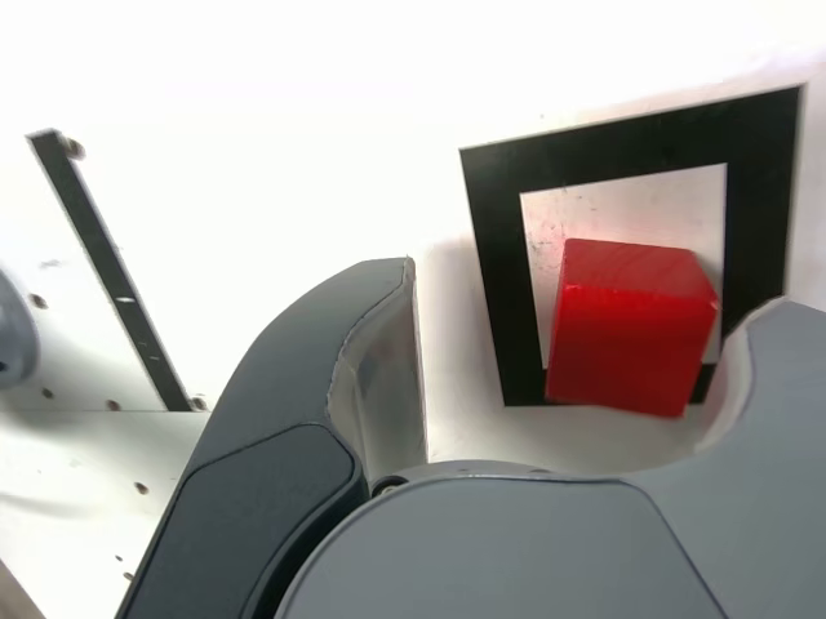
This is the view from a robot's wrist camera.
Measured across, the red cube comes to 39 mm.
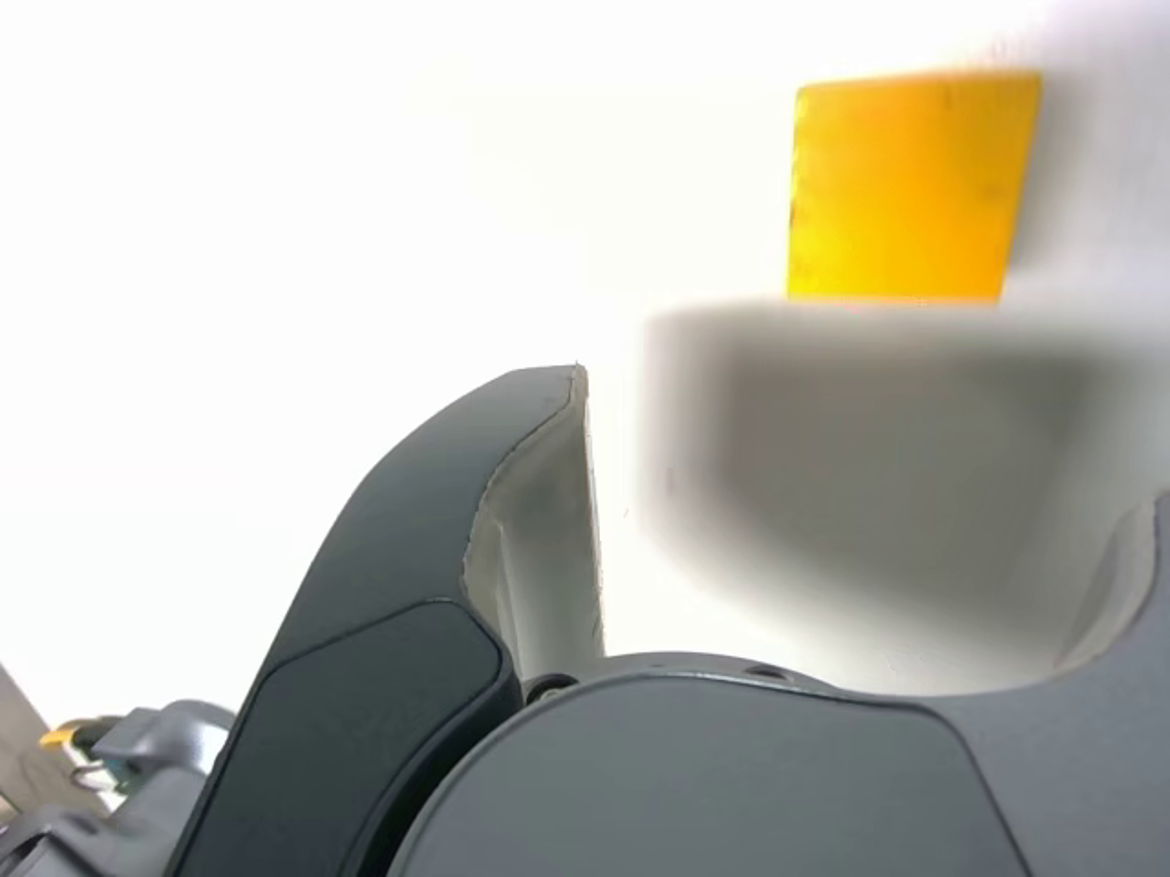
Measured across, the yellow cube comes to 41 mm.
